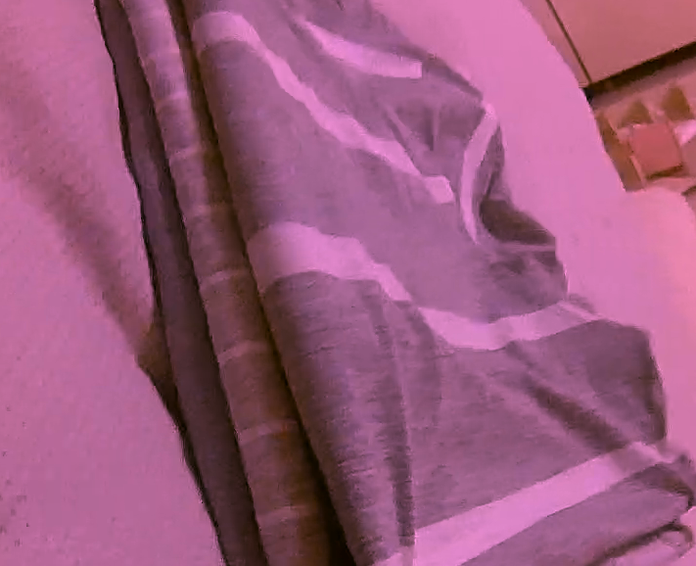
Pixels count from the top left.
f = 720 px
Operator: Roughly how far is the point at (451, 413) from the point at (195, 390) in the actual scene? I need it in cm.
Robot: approximately 7.7 cm
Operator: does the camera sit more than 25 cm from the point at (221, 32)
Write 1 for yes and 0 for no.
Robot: 0
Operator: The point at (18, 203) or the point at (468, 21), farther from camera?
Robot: the point at (468, 21)
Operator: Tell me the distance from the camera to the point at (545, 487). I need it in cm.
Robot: approximately 22.8 cm
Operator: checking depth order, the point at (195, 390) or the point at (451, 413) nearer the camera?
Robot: the point at (195, 390)
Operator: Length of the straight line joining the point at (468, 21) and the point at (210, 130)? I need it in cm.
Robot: approximately 42.9 cm
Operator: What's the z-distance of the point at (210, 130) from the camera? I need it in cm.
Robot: approximately 18.4 cm
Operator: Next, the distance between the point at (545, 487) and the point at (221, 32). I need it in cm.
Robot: approximately 17.2 cm
